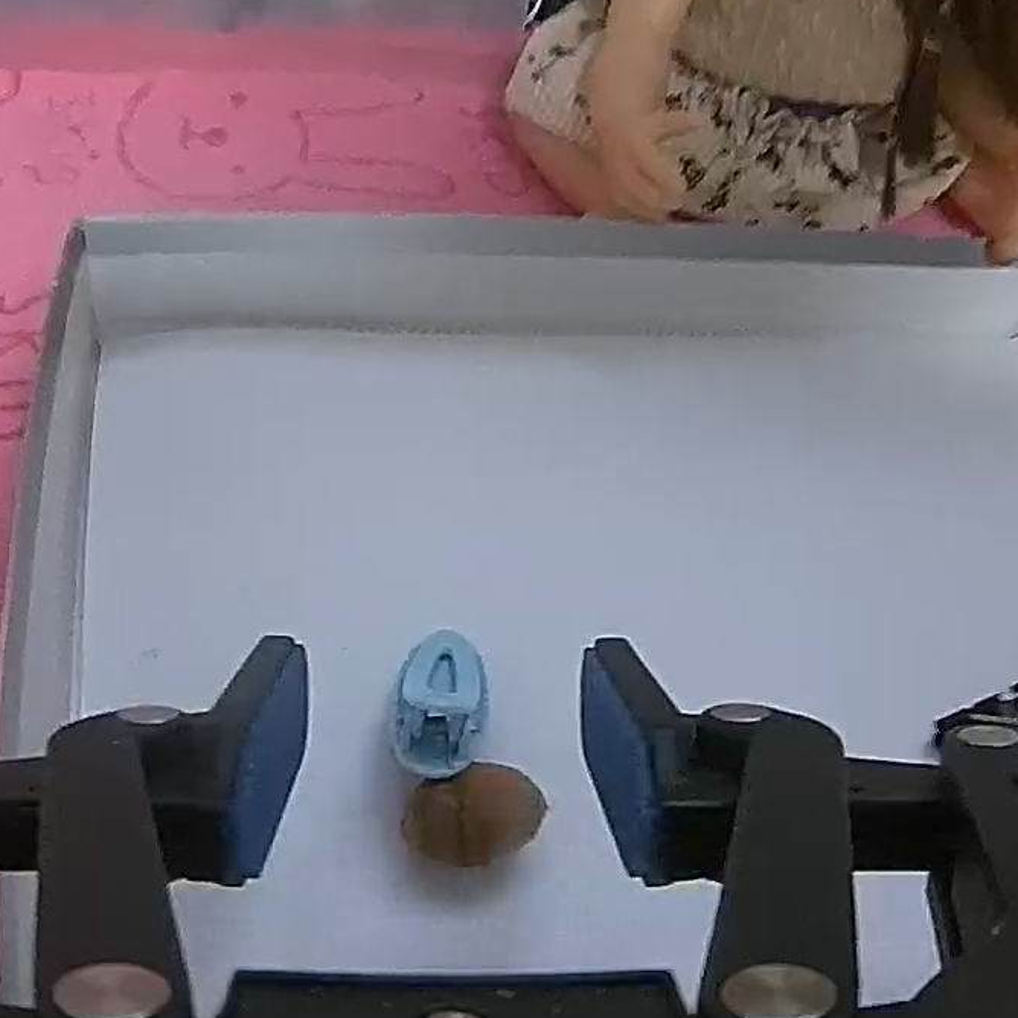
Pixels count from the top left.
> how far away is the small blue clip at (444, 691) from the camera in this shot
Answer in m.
0.197
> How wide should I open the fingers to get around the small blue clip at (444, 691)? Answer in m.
0.016
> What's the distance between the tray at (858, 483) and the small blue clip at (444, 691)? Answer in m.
0.130
